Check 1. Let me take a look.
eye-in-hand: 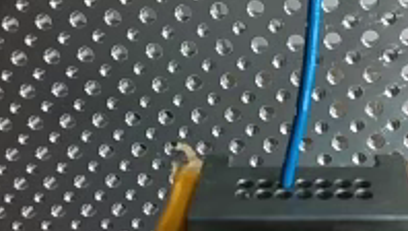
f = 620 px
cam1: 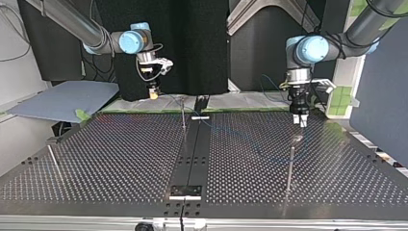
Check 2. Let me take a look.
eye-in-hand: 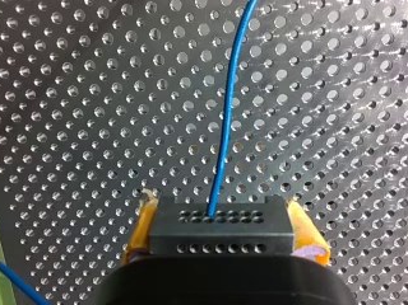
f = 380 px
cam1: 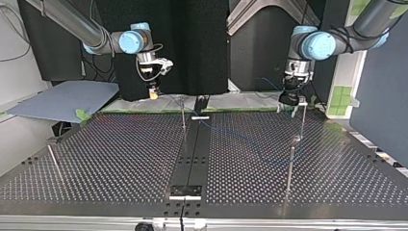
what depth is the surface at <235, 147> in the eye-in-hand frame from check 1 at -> Roughly 0.36 metres.
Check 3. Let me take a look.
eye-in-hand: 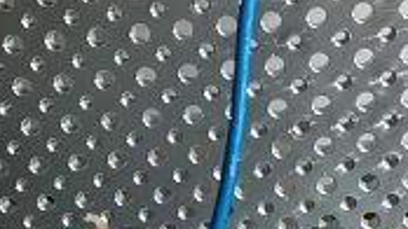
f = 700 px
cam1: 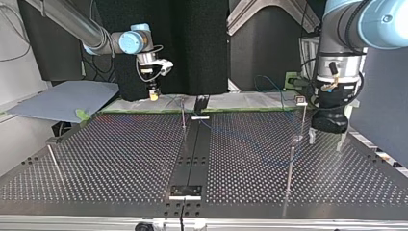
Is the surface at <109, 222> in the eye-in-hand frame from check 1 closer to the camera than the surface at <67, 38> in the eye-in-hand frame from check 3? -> No.
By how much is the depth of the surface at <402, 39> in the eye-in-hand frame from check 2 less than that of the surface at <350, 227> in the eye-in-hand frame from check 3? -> 0.05 metres.
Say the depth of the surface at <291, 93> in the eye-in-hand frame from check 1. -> Roughly 0.34 metres.
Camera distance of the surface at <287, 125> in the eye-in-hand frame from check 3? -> Roughly 0.33 metres.
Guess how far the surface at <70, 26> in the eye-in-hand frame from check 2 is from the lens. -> Roughly 0.32 metres.
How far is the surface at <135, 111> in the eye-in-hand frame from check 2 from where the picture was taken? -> Roughly 0.34 metres.
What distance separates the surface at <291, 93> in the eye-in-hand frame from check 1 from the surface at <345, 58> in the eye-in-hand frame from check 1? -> Roughly 0.04 metres.
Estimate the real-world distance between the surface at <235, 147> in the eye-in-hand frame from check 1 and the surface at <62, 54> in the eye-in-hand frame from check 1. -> Roughly 0.11 metres.
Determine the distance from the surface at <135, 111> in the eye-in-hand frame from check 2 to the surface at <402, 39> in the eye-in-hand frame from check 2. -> Roughly 0.22 metres.
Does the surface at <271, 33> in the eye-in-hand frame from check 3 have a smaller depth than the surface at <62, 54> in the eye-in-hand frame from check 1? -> Yes.
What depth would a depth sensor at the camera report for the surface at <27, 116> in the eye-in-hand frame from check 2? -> Roughly 0.35 metres.
